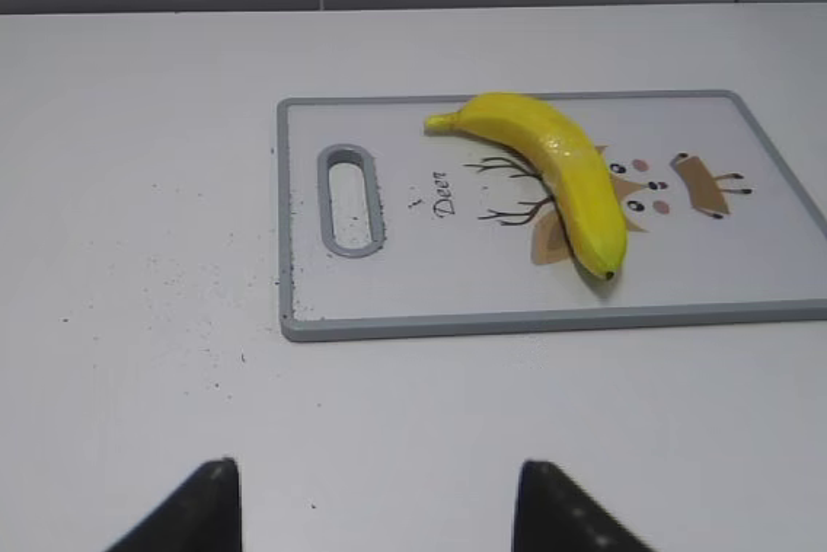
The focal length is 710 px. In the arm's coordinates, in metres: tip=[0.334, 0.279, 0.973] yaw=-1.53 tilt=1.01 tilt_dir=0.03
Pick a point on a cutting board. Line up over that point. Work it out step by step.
Cutting board: at (417, 235)
Where the gripper would land: below the picture
Error right in the picture ≈ 0.034 m
Error up in the picture ≈ 0.279 m
Picture right, in the arm's axes = (cos(yaw), sin(yaw)) = (cos(-1.53), sin(-1.53)) = (0.041, -0.999)
Picture up, in the arm's axes = (-sin(yaw), cos(yaw)) = (0.999, 0.041)
Move = error right · picture right + error up · picture up = 0.034 · (0.041, -0.999) + 0.279 · (0.999, 0.041) = (0.280, -0.023) m
Goal = tip + move = (0.334, 0.279) + (0.280, -0.023) = (0.614, 0.256) m
Distance to move = √(0.280² + (-0.023)²) = 0.281 m
Lined up before moving (within 0.02 m)? 0.281 ≥ 0.02, so no
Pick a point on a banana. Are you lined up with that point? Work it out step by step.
Banana: at (521, 123)
Where the gripper would land: below the picture
Error right in the picture ≈ 0.106 m
Error up in the picture ≈ 0.359 m
Picture right, in the arm's axes = (cos(yaw), sin(yaw)) = (cos(-1.53), sin(-1.53)) = (0.041, -0.999)
Picture up, in the arm's axes = (-sin(yaw), cos(yaw)) = (0.999, 0.041)
Move = error right · picture right + error up · picture up = 0.106 · (0.041, -0.999) + 0.359 · (0.999, 0.041) = (0.363, -0.091) m
Goal = tip + move = (0.334, 0.279) + (0.363, -0.091) = (0.697, 0.188) m
Distance to move = √(0.363² + (-0.091)²) = 0.374 m
Lined up (within 0.02 m)? 0.374 ≥ 0.02, so no
